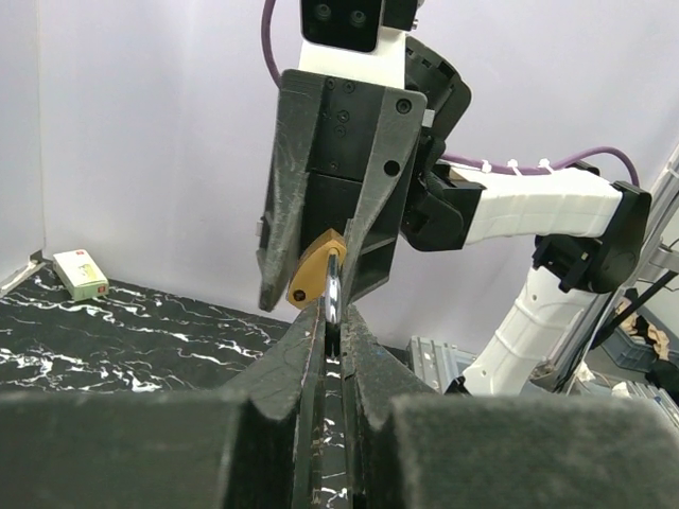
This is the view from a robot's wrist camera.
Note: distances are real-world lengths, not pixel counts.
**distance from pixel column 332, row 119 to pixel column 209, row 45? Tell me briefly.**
It's about 570 mm.

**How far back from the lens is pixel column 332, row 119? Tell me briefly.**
Around 240 mm.

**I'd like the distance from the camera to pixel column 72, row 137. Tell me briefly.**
789 mm or so.

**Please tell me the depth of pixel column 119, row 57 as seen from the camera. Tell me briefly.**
That's 726 mm.

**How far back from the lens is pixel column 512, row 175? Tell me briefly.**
Estimated at 422 mm.

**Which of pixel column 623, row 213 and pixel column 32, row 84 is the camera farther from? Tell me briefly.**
Pixel column 32, row 84, by depth.

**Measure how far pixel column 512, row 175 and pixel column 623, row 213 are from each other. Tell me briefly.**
Estimated: 125 mm.

